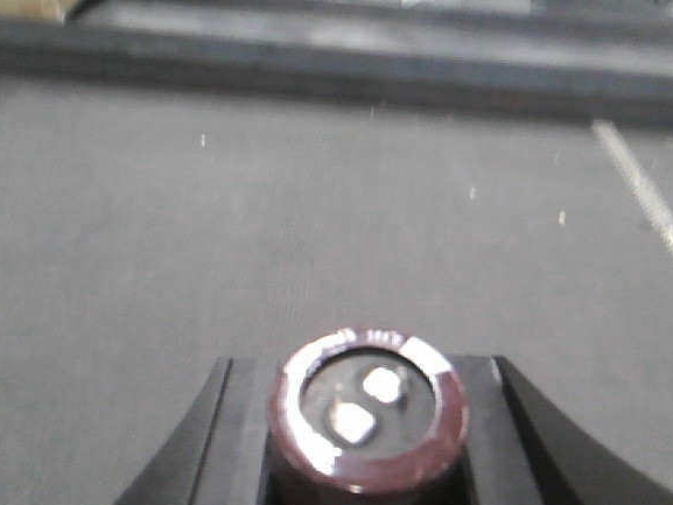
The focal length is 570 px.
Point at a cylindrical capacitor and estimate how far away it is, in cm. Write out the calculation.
Location: (369, 413)
Edges: (271, 435), (464, 435)
Size in pixels = 464 - 271 = 193 px
Physical size ≈ 2.8 cm
Depth = focal length × physical size / size in pixels = 570 × 2.8 / 193 = 8.3 cm
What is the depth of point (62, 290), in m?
0.470
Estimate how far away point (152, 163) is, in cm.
60.8
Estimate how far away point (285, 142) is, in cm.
66.1
